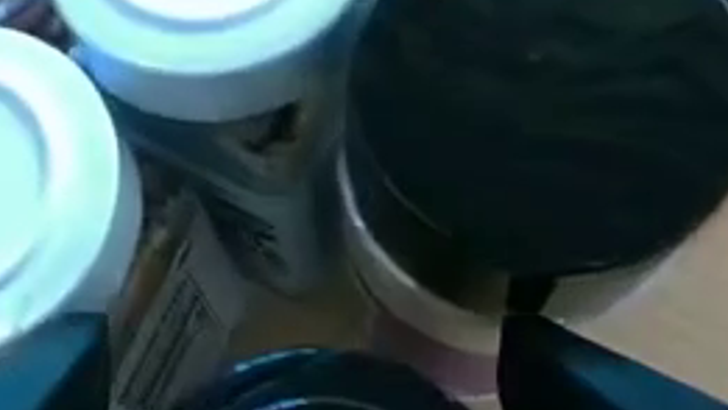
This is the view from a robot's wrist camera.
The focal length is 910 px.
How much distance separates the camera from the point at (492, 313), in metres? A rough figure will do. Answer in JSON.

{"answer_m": 0.11}

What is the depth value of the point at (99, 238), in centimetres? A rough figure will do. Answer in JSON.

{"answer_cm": 10}

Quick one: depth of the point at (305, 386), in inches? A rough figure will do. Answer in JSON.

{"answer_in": 4}

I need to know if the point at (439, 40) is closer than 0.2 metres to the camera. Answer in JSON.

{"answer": true}

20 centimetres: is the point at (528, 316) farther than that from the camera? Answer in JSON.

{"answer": false}

